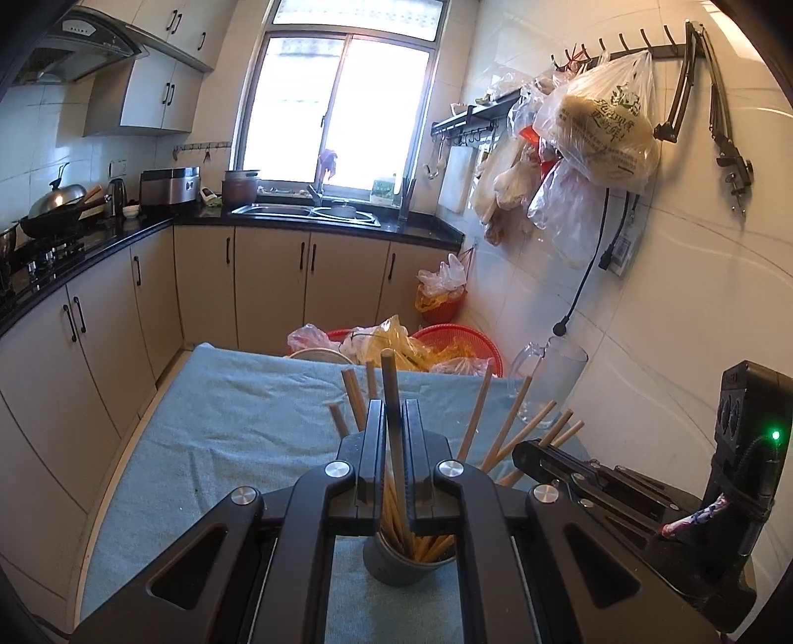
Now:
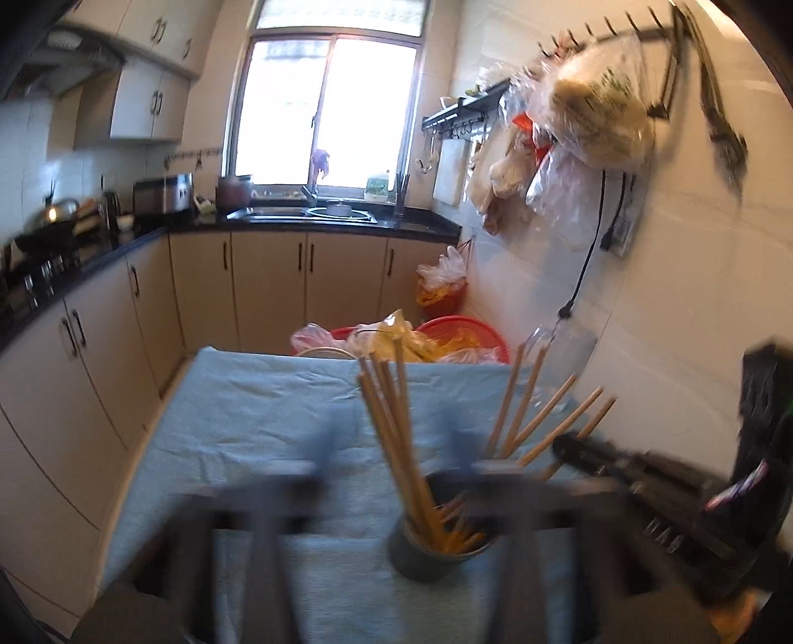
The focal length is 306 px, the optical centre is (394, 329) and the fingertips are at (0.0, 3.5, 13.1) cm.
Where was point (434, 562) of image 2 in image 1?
[406, 568]
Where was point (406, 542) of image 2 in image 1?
[380, 548]
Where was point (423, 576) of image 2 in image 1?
[394, 581]
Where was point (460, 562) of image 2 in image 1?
[430, 570]
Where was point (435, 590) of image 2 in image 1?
[406, 595]
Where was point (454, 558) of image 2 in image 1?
[425, 566]
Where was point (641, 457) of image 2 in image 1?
[606, 472]
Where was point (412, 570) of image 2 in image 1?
[385, 575]
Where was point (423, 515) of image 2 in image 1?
[397, 522]
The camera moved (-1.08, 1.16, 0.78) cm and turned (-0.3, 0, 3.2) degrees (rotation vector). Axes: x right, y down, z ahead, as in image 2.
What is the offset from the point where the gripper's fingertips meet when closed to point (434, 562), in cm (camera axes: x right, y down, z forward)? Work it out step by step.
Same point in image 1: (406, 568)
Lens distortion: too large to triangulate
Depth ≈ 18.1 cm
Right of the camera ≈ 3.1 cm
Down from the camera ≈ 17.7 cm
Offset = (right, down, depth) − fingertips = (3.1, 17.7, 18.1) − (0.0, 3.5, 13.1) = (3.1, 14.2, 5.0) cm
Is that point where the fingertips would close? no
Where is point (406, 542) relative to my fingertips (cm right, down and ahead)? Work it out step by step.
Same point in image 1: (380, 548)
Lens distortion: too large to triangulate
Depth ≈ 19.1 cm
Right of the camera ≈ 0.9 cm
Down from the camera ≈ 16.2 cm
Offset = (right, down, depth) − fingertips = (0.9, 16.2, 19.1) − (0.0, 3.5, 13.1) = (0.9, 12.7, 6.0) cm
Is that point where the fingertips would close? no
